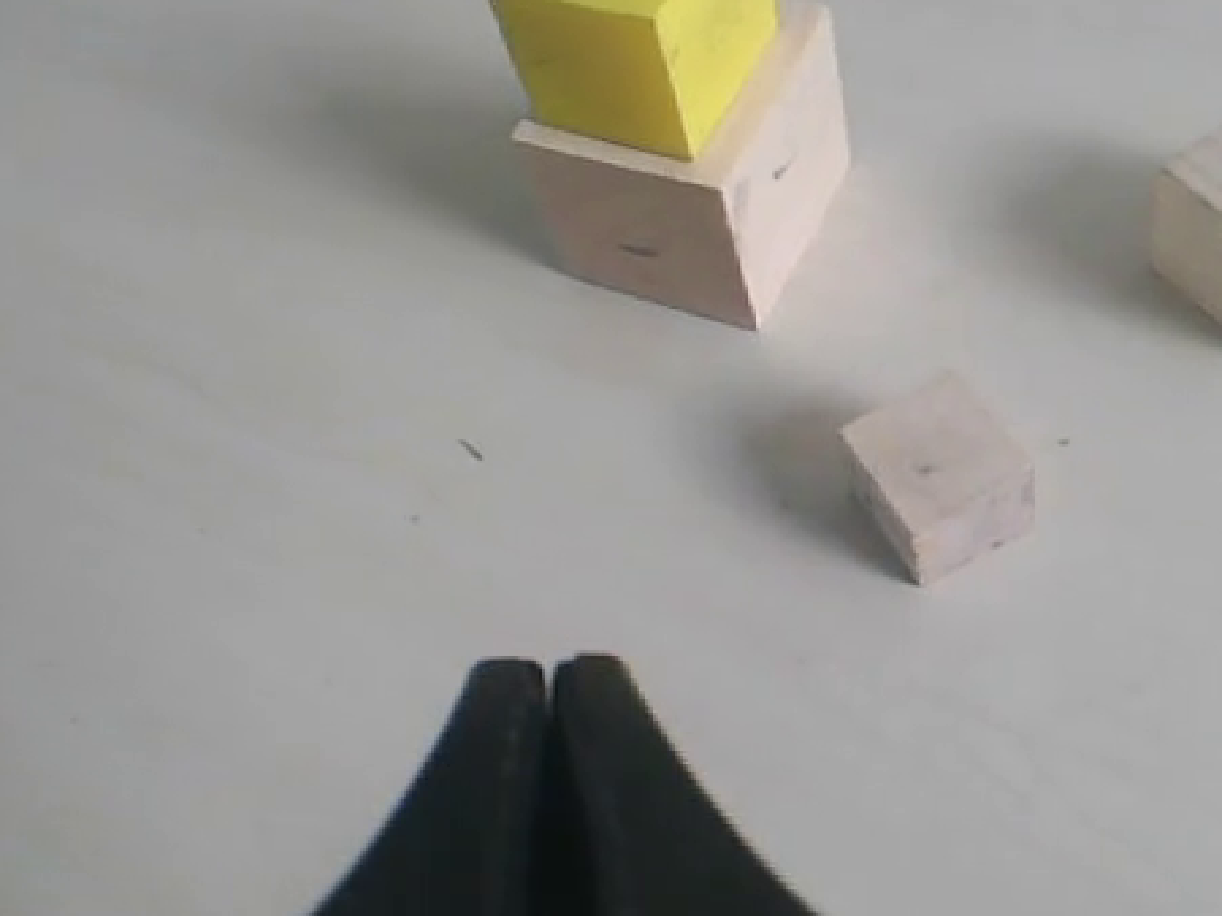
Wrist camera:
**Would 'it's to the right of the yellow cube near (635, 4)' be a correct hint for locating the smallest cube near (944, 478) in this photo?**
yes

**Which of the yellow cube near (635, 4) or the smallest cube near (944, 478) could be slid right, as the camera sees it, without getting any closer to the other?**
the smallest cube

